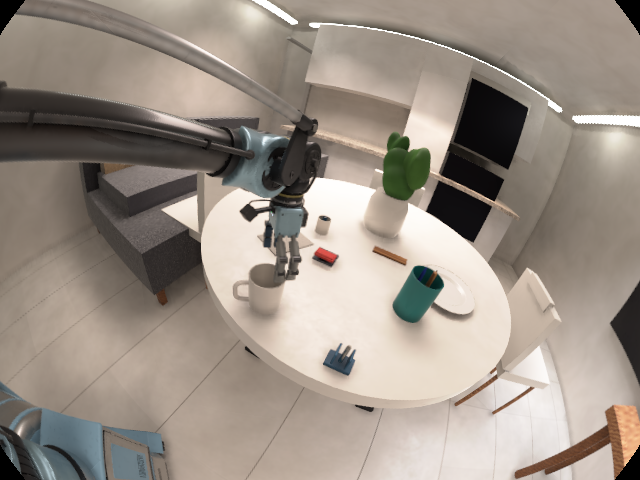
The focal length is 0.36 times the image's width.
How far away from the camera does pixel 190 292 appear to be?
1358 mm

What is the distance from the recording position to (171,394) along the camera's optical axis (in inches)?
30.64

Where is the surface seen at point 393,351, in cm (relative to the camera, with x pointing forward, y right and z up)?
(48.7, 17.7, -26.8)

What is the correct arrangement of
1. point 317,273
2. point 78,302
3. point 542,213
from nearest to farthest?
point 317,273 → point 78,302 → point 542,213

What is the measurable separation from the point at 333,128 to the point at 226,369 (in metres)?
3.507

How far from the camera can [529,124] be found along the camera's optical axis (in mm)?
1769

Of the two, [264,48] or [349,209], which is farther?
[264,48]

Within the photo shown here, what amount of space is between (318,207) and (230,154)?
846mm

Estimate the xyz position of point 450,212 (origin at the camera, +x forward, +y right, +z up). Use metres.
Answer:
(2.569, 1.654, 0.349)

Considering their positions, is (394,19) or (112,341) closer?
(112,341)

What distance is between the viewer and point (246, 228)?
2.593 feet

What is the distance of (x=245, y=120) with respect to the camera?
263.8 centimetres

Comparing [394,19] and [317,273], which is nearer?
[317,273]

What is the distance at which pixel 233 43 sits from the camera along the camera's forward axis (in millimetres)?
2072

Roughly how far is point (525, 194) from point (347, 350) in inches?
153.34

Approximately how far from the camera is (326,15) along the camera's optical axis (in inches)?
83.14

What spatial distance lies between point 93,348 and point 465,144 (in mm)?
3764

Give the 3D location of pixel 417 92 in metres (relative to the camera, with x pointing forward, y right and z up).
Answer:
(2.163, 1.161, 1.756)

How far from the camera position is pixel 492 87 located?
1.696 metres

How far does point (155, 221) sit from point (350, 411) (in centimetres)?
153.5

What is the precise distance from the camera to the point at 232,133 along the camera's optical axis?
9.39 inches

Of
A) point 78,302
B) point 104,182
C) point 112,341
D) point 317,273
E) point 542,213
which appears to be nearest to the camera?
point 317,273

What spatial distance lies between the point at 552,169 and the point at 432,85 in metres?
2.396
